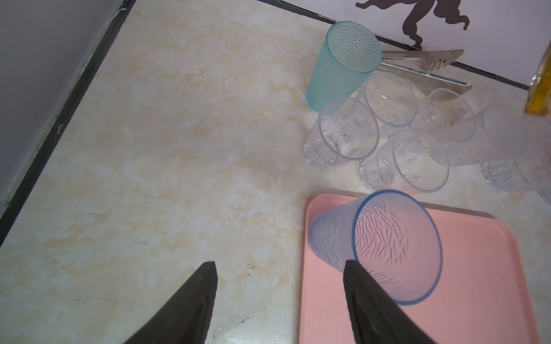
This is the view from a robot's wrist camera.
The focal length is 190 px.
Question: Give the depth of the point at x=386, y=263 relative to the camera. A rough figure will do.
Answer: Relative to the camera, the point at x=386, y=263 sits at a depth of 8 in.

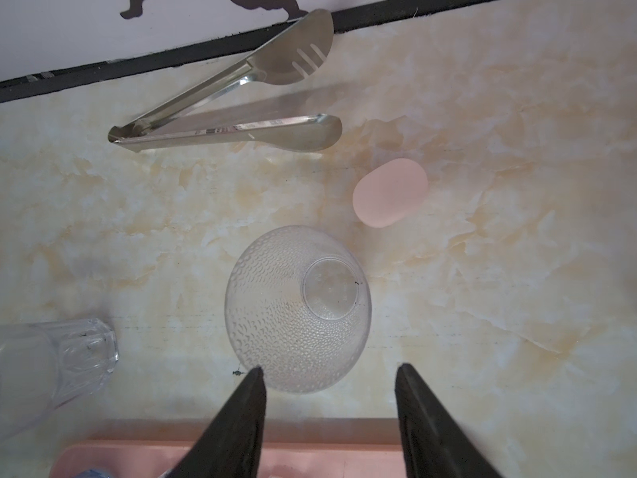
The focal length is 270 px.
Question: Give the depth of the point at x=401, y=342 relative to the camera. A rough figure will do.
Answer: Relative to the camera, the point at x=401, y=342 sits at a depth of 8 in.

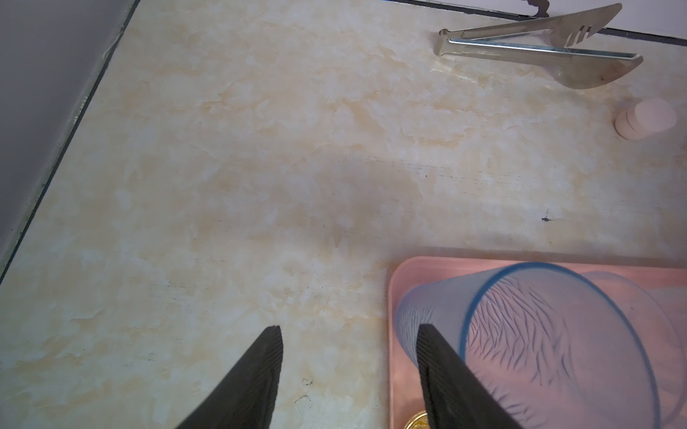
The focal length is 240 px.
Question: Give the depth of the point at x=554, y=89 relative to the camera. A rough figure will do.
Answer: Relative to the camera, the point at x=554, y=89 sits at a depth of 13 in.

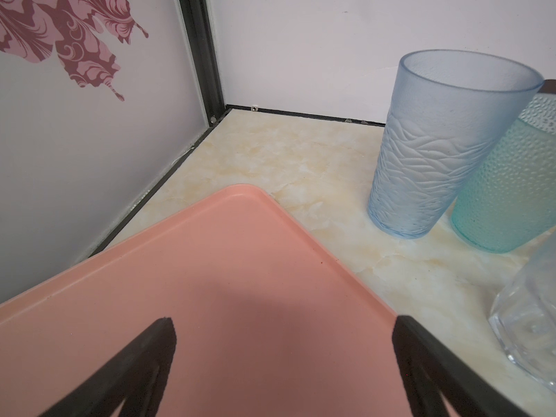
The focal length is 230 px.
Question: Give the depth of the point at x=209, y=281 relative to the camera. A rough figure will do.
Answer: Relative to the camera, the point at x=209, y=281 sits at a depth of 8 in.

